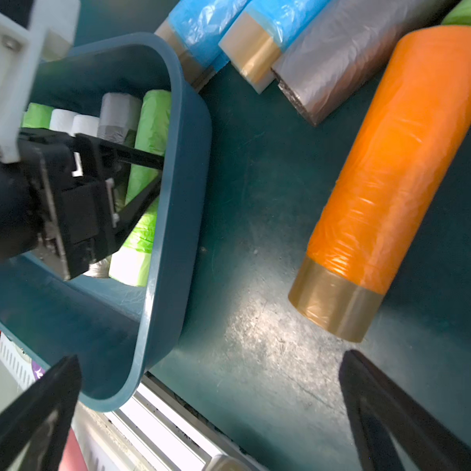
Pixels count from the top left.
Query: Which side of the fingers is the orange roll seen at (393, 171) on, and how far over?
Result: 8.9 centimetres right
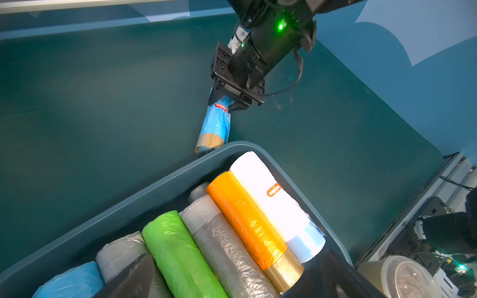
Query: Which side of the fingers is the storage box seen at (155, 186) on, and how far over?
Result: 9.9 centimetres left
